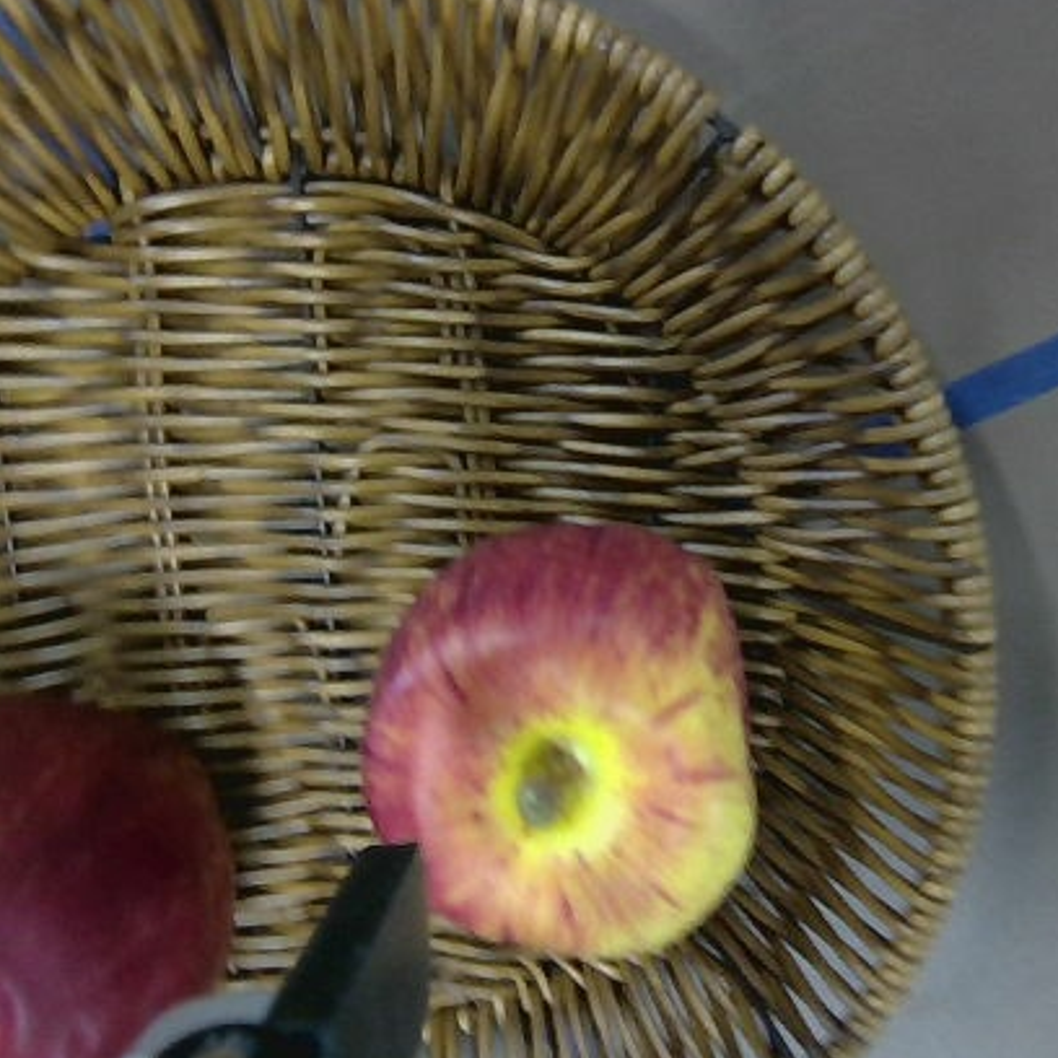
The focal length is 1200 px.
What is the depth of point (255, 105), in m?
0.201
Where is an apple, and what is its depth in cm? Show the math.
Pixel: (553, 745)
Edges: (560, 525), (560, 952)
Apparent span = 952 - 525 = 427 px
True span: about 7.0 cm
Distance from the camera = focal length * true span / apparent span = 1200 * 7.0 / 427 = 19.7 cm
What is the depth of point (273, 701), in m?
0.222
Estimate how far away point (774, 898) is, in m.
0.228
